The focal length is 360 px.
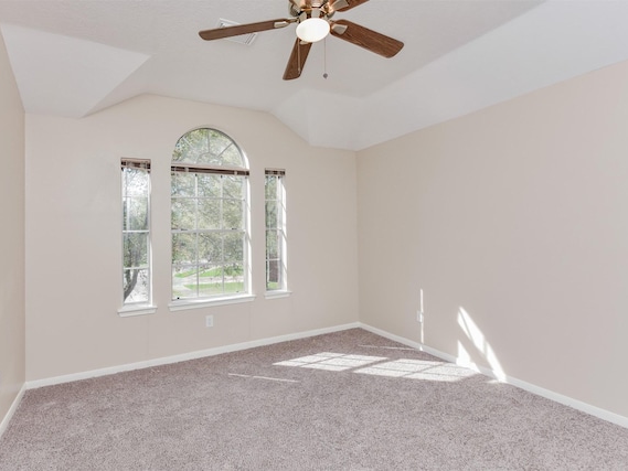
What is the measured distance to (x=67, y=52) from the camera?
2.52 m

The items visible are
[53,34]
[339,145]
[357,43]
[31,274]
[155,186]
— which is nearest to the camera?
[357,43]

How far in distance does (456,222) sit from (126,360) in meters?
3.43

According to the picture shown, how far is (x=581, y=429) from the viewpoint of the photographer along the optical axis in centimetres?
238

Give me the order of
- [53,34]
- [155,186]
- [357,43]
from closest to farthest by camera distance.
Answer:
[357,43], [53,34], [155,186]

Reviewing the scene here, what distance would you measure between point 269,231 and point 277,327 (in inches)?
45.2

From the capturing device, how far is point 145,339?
3432mm

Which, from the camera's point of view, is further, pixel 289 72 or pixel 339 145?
pixel 339 145

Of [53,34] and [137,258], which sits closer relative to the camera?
[53,34]

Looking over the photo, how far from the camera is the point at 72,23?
7.58 feet

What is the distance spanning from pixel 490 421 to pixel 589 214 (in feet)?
5.20

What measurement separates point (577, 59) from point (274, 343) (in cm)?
371

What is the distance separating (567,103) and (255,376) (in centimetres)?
330

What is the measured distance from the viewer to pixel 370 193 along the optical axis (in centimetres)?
460

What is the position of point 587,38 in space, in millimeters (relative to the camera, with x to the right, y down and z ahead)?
(1747, -1264, 2368)

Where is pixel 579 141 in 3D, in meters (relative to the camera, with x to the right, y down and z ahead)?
(1.88, -0.66, 2.62)

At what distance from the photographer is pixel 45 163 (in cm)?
301

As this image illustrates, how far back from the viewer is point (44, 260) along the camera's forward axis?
2.99 m

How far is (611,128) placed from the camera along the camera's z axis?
246 centimetres

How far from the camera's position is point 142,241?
354 cm

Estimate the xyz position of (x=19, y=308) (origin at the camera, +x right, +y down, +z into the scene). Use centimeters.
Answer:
(-233, 58, 273)

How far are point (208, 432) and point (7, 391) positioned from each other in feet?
4.63

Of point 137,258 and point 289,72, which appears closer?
point 289,72
